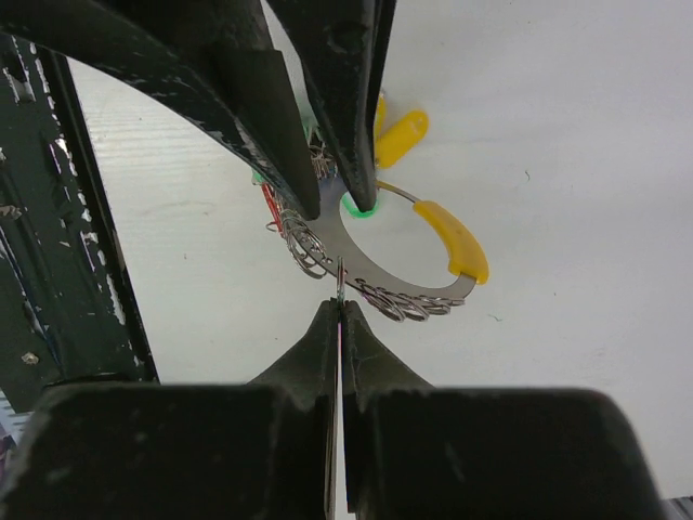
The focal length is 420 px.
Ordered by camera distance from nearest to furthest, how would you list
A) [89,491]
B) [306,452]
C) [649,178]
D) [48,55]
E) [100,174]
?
[89,491] → [306,452] → [48,55] → [100,174] → [649,178]

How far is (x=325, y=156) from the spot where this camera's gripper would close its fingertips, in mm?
72

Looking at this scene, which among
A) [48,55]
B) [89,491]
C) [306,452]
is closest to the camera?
[89,491]

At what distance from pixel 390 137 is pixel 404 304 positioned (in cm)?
17.2

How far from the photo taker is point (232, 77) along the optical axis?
0.099 m

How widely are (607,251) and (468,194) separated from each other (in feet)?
0.495

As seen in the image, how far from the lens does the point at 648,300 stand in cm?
40.5

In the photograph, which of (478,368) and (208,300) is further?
(478,368)

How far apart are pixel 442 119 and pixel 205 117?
22.2 centimetres

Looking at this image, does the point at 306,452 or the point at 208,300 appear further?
the point at 208,300

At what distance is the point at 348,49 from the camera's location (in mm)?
86

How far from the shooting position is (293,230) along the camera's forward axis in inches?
6.72

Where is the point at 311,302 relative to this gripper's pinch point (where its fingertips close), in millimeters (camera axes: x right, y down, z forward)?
(-27, 18, 203)

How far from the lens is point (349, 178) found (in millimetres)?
131

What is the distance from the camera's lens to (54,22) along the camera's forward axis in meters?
0.068

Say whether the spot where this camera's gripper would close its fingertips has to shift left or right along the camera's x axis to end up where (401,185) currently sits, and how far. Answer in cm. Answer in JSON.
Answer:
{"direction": "right", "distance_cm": 4.2}

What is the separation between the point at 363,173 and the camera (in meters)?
0.130

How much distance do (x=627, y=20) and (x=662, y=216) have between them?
16.9cm

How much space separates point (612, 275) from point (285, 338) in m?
0.301

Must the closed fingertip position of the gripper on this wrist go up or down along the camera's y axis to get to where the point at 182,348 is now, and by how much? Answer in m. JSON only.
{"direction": "down", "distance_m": 0.057}

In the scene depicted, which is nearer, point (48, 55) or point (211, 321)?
point (48, 55)

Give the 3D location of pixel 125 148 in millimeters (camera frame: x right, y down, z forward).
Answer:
(-144, -73, 273)

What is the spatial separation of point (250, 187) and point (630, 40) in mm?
276

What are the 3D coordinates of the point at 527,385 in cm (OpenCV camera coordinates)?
(19.1, 13.0, 44.3)

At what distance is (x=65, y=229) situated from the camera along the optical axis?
29.2 centimetres

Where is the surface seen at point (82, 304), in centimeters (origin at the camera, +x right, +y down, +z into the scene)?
(-20.4, 3.4, 32.4)

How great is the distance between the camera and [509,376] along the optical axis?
433 millimetres
